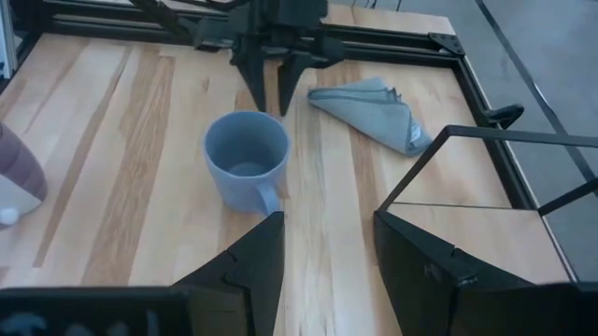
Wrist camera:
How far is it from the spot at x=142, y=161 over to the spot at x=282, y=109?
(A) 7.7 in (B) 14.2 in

(A) 7.7 in

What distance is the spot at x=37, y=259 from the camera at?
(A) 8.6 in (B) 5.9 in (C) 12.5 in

(C) 12.5 in

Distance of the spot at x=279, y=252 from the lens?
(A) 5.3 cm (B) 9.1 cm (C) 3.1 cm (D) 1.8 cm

(B) 9.1 cm

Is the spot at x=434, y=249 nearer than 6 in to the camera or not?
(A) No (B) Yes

(B) Yes

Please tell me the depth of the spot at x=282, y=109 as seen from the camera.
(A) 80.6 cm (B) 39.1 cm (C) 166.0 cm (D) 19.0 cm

(B) 39.1 cm

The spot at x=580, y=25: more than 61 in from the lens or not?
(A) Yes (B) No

(A) Yes

